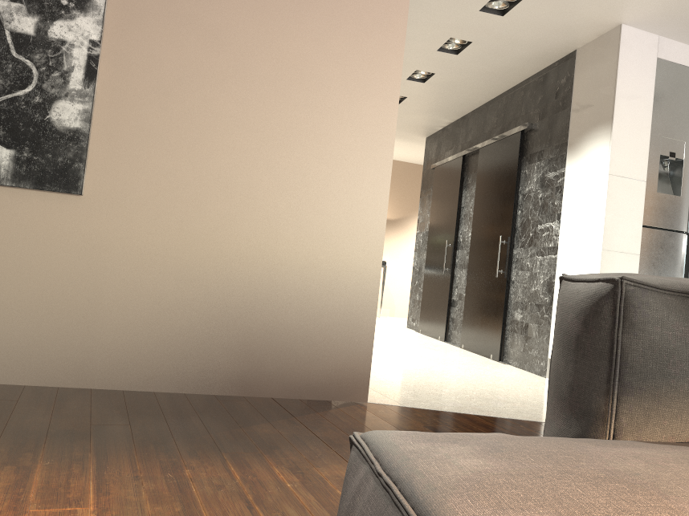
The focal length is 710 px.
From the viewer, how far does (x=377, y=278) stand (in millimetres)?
3556

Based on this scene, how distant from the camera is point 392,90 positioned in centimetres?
357

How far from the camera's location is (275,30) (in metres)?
3.48

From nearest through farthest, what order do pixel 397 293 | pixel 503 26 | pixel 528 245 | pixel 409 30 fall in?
pixel 503 26 < pixel 409 30 < pixel 528 245 < pixel 397 293

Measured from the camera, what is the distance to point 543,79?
225 inches

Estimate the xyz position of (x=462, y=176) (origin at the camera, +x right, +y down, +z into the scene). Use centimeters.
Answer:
(127, -88, 749)

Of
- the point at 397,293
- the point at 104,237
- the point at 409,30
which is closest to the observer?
the point at 104,237

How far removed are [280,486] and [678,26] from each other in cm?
404

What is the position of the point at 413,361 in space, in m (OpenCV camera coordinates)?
(0.54, 0.80, 5.45)

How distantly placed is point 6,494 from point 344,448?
110cm

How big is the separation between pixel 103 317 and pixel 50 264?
32 centimetres

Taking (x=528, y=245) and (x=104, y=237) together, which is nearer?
(x=104, y=237)

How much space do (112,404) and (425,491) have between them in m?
2.47

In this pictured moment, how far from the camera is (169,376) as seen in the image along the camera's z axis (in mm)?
3396

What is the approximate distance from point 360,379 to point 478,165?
395cm

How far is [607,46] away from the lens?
4718 millimetres

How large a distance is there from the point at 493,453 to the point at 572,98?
185 inches

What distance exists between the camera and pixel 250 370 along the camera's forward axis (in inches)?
136

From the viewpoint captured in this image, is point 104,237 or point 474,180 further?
point 474,180

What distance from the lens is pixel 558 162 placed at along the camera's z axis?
528cm

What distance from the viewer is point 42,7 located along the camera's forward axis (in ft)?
10.8

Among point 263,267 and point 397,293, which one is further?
point 397,293

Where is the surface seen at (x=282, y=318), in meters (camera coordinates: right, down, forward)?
(-0.29, 0.29, 3.48)
